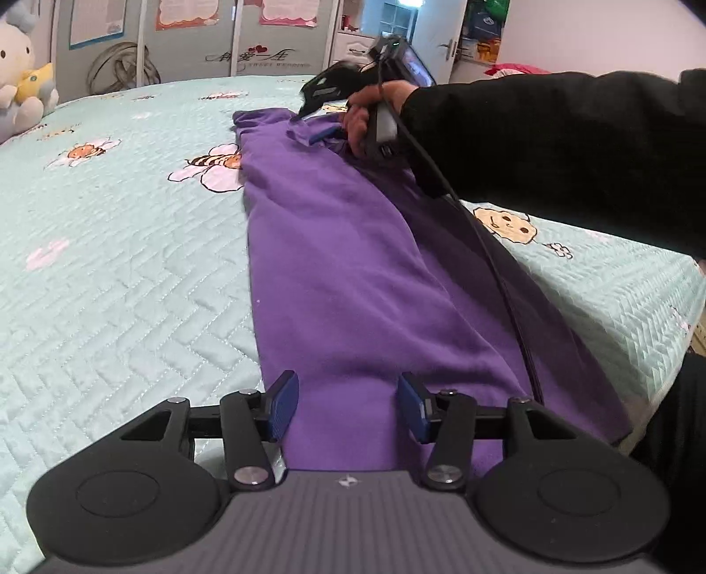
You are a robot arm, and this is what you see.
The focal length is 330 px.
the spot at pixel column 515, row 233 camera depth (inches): 13
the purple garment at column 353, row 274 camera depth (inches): 8
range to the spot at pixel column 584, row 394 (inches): 6
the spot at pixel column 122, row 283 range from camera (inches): 7
